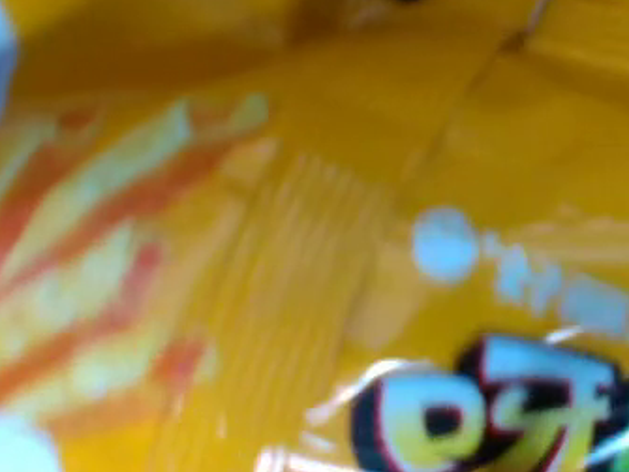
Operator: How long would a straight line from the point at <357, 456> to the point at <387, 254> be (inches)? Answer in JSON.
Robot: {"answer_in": 0.8}
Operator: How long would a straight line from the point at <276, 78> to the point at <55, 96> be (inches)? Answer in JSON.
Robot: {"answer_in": 1.0}
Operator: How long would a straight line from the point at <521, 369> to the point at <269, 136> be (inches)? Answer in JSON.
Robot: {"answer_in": 1.4}
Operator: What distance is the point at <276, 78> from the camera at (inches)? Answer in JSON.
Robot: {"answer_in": 4.9}
